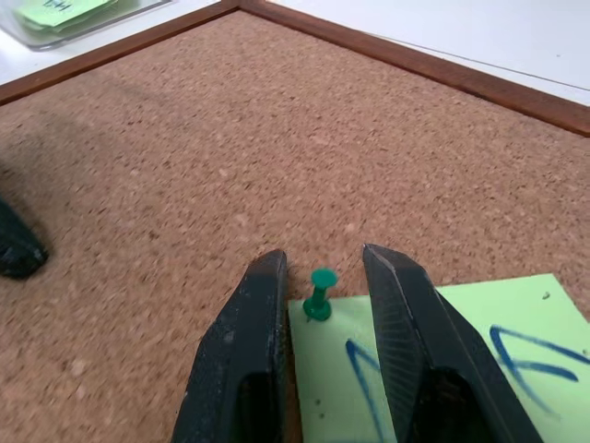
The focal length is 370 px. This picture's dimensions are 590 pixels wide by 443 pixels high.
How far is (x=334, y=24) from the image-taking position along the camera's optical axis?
0.215 m

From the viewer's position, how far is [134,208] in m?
0.129

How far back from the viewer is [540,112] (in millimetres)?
149

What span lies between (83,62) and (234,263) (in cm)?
17.5

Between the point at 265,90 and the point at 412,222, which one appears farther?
the point at 265,90

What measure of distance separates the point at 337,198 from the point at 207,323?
59 mm

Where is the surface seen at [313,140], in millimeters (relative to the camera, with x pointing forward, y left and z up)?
(148, -9, 33)

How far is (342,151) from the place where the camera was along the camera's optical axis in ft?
0.466

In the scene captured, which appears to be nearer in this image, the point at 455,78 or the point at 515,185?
the point at 515,185

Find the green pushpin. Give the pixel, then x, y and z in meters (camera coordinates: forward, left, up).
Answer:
(320, 292), at (0.091, -0.007, -0.017)

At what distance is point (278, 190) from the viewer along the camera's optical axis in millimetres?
130

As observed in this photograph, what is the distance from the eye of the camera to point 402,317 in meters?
0.071

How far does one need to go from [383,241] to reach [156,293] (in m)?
0.070

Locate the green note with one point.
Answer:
[503, 315]

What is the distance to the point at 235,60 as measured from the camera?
0.652 ft

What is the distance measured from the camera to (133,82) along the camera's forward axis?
19.0 centimetres

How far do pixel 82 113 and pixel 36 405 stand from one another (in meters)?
0.135

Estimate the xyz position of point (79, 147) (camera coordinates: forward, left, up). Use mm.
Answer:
(155, 91, 32)

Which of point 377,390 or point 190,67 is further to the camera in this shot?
point 190,67
